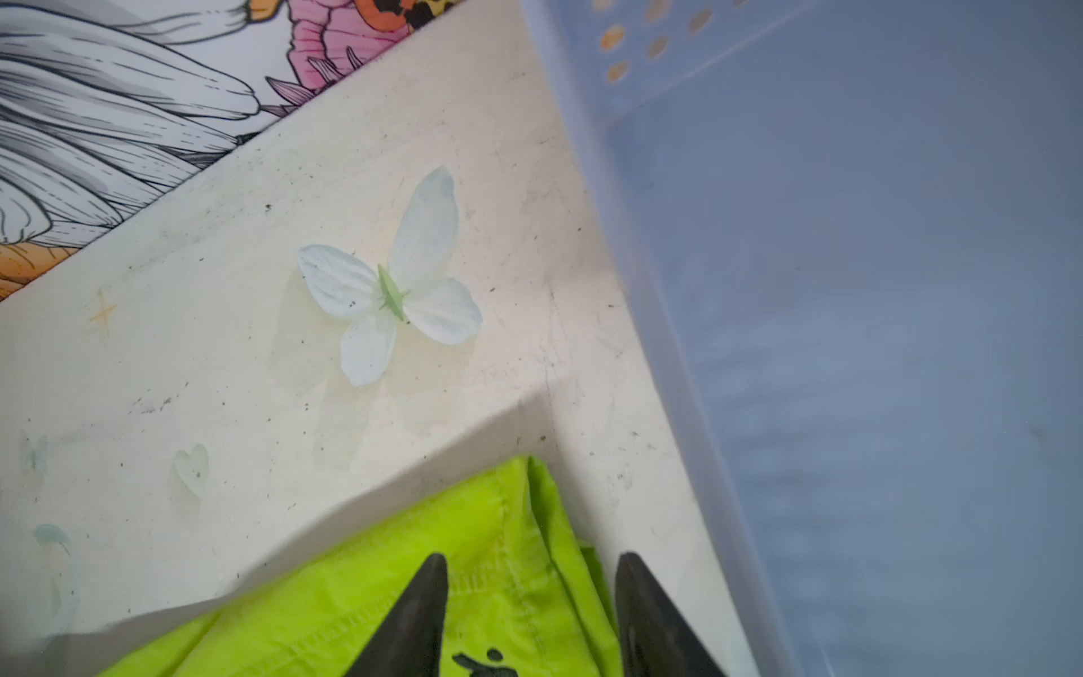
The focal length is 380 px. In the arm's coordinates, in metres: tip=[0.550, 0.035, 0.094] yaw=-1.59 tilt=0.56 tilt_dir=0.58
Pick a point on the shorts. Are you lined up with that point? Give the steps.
Shorts: at (352, 585)
Going straight down, the gripper lands at: (588, 473)
Gap right in the image ≈ -0.111 m
Gap up in the image ≈ -0.054 m
Image right, in the arm's axes = (cos(yaw), sin(yaw)) = (cos(-1.59), sin(-1.59)) = (-0.019, -1.000)
Image up, in the arm's axes = (-sin(yaw), cos(yaw)) = (1.000, -0.019)
Move = gap right × image right + gap up × image up = -0.111 × (-0.019, -1.000) + (-0.054) × (1.000, -0.019) = (-0.052, 0.112) m
Goal = tip + move = (0.550, 0.035) + (-0.052, 0.112) = (0.498, 0.147) m
Length of the move = √((-0.052)² + 0.112²) = 0.123 m
Lined up (within 0.02 m)? 0.123 ≥ 0.02, so no
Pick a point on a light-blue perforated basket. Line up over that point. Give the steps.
Light-blue perforated basket: at (820, 294)
Going straight down, the gripper lands at: (588, 473)
Gap right in the image ≈ 0.086 m
Gap up in the image ≈ 0.071 m
Image right, in the arm's axes = (cos(yaw), sin(yaw)) = (cos(-1.59), sin(-1.59)) = (-0.019, -1.000)
Image up, in the arm's axes = (-sin(yaw), cos(yaw)) = (1.000, -0.019)
Move = gap right × image right + gap up × image up = 0.086 × (-0.019, -1.000) + 0.071 × (1.000, -0.019) = (0.069, -0.087) m
Goal = tip + move = (0.550, 0.035) + (0.069, -0.087) = (0.619, -0.052) m
Length of the move = √(0.069² + (-0.087)²) = 0.111 m
Lined up before moving (within 0.02 m)? 0.111 ≥ 0.02, so no
